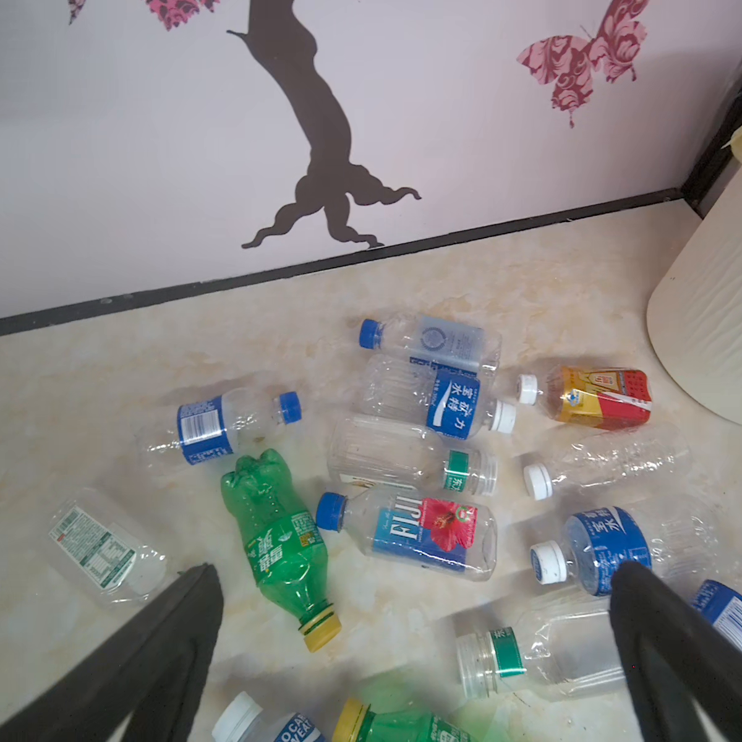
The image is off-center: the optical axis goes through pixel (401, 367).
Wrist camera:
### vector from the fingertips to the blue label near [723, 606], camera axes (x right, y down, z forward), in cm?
(25.6, 14.3, 24.5)

